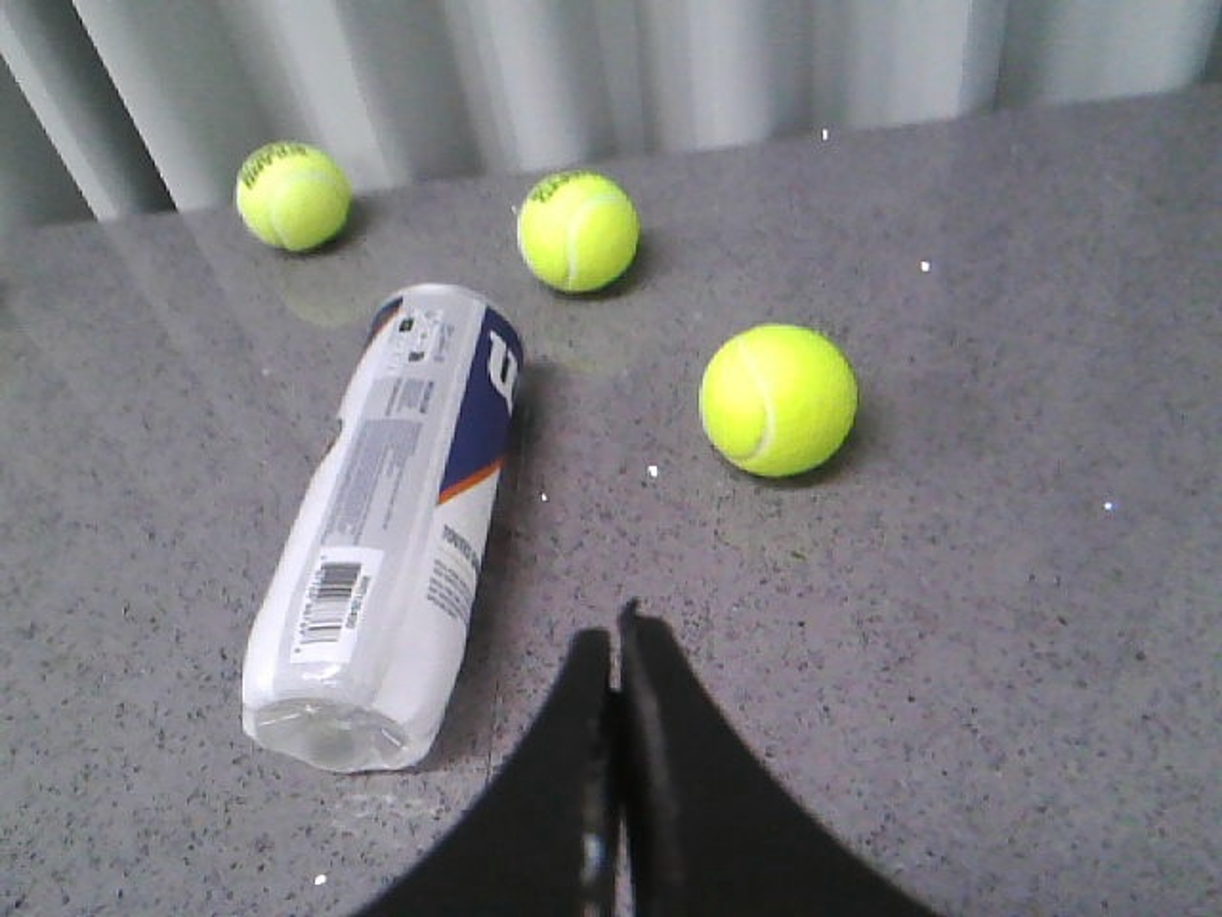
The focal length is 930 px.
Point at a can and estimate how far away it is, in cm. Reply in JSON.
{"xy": [358, 635], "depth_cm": 30.9}
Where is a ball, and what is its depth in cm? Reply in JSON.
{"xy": [778, 386], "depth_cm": 37.8}
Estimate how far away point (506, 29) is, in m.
0.600
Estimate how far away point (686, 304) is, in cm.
51.6
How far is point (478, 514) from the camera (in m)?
0.369
